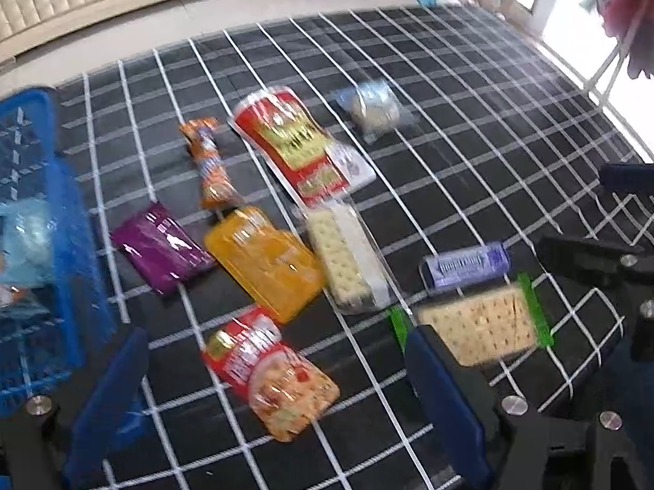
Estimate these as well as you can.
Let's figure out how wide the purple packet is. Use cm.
roughly 5.0 centimeters
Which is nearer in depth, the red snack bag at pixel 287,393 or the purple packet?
The red snack bag is closer to the camera.
